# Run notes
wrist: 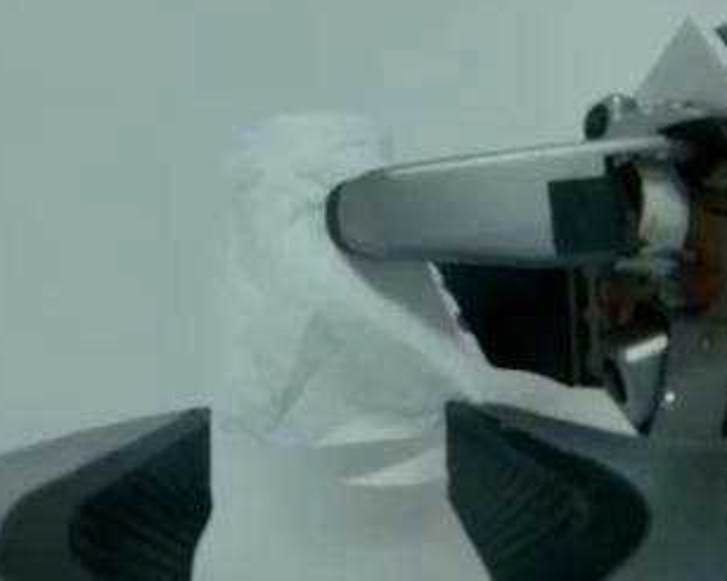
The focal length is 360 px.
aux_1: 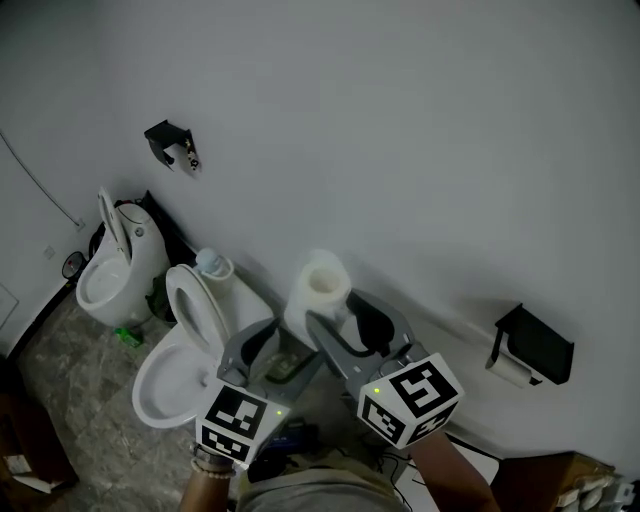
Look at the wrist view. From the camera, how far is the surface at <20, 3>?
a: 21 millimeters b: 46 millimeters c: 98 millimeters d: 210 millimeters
d
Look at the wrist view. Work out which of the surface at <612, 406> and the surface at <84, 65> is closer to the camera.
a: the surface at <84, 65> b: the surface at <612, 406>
a
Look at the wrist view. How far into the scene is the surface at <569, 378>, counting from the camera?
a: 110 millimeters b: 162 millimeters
b
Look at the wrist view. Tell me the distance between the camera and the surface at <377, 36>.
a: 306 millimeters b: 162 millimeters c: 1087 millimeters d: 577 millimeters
a
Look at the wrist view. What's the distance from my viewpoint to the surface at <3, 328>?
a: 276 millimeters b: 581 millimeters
a
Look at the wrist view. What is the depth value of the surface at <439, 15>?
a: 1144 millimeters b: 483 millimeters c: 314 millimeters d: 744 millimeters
c
